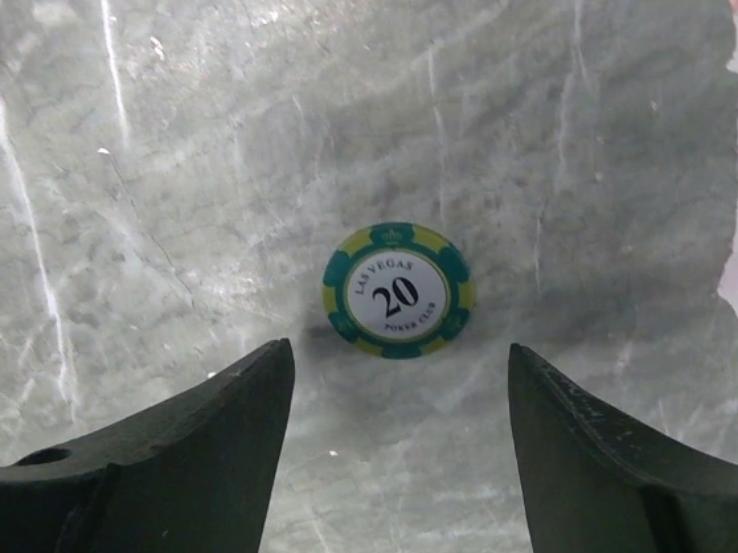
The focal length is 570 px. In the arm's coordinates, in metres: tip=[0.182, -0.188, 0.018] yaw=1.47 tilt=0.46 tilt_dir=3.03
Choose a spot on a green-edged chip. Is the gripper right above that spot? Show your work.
Green-edged chip: at (397, 286)
Going straight down, the gripper lands at: (399, 335)
Error right in the picture ≈ -0.001 m
Error up in the picture ≈ 0.015 m
Picture right, in the arm's axes = (cos(yaw), sin(yaw)) = (cos(1.47), sin(1.47)) = (0.101, 0.995)
Picture up, in the arm's axes = (-sin(yaw), cos(yaw)) = (-0.995, 0.101)
Move = error right × picture right + error up × picture up = -0.001 × (0.101, 0.995) + 0.015 × (-0.995, 0.101) = (-0.015, 0.001) m
New position = tip + move = (0.182, -0.188) + (-0.015, 0.001) = (0.167, -0.187) m
Length of the move = √((-0.015)² + 0.001²) = 0.015 m
Lined up (within 0.02 m)? 0.015 < 0.02, so yes
